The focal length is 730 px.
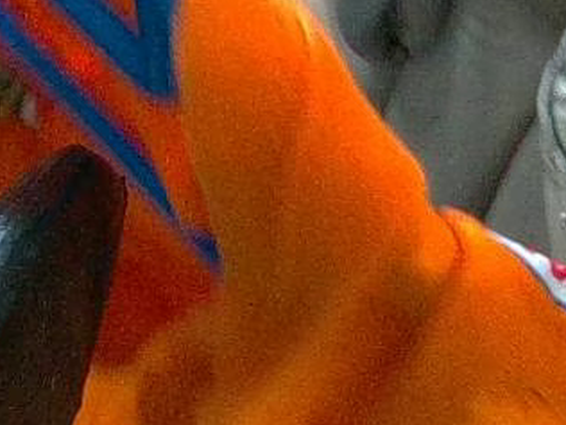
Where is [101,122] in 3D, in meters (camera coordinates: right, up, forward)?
(-0.028, 0.014, 0.111)

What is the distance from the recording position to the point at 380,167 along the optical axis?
0.264ft

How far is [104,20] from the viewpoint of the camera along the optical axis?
0.309ft

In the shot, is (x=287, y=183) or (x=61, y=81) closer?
(x=287, y=183)

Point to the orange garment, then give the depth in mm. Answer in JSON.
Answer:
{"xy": [314, 352], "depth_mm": 88}

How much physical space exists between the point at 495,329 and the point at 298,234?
0.082 feet

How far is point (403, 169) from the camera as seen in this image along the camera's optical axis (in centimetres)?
8.4

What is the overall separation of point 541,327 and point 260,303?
0.033 metres

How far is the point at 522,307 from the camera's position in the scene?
8.4 cm

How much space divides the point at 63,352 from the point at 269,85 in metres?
0.036

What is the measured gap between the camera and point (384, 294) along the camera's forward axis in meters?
0.083

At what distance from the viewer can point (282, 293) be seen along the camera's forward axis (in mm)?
86

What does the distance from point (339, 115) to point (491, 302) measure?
0.092ft

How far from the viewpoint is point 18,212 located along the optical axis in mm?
74

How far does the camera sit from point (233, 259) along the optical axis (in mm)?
85

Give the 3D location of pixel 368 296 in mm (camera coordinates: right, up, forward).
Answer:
(10, -10, 84)

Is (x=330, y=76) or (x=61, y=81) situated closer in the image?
(x=330, y=76)
